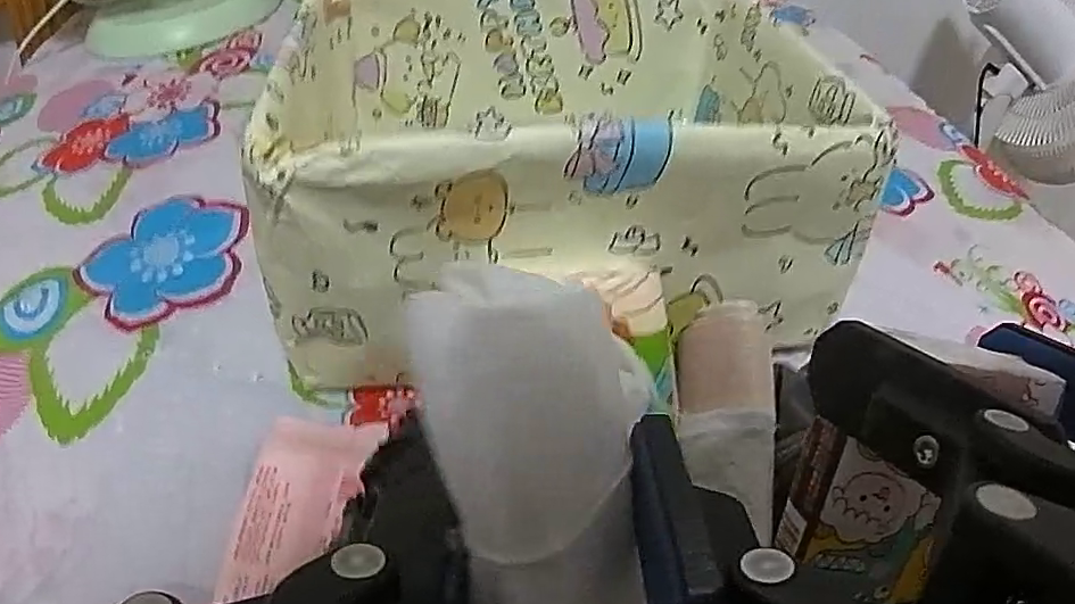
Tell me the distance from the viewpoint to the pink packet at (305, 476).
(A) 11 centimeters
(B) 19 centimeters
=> B
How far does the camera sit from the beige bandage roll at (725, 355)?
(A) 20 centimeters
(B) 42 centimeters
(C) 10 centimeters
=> A
